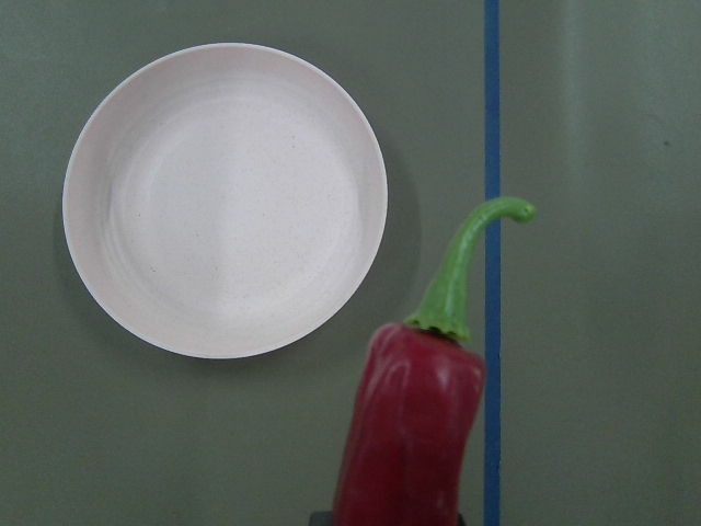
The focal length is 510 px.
the plate near (225, 186) width across: 198 millimetres
the plate near (225, 186) to the red chili near (420, 391) dist: 255 millimetres
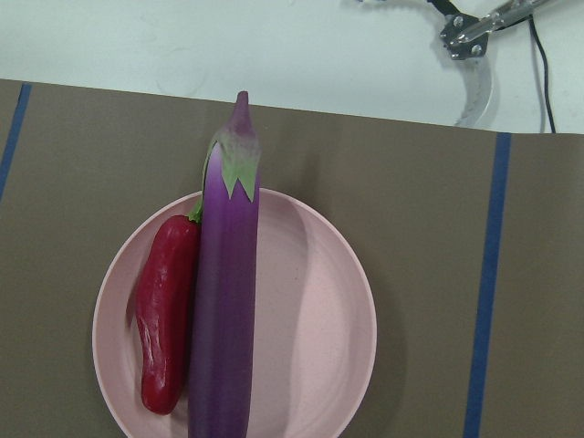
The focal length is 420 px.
the red chili near (165, 289) width across: 39 millimetres
the plate near (315, 341) to the red chili near (165, 289) dist: 112 millimetres
